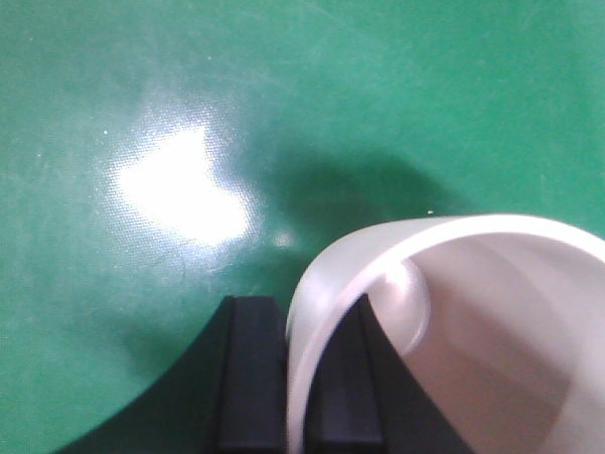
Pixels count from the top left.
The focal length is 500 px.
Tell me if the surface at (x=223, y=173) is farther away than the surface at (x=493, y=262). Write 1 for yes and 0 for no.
1
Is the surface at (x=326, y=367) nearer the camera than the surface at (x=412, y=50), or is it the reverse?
The surface at (x=326, y=367)
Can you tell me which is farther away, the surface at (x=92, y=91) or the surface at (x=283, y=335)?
The surface at (x=92, y=91)
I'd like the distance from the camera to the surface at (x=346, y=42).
18.9 cm
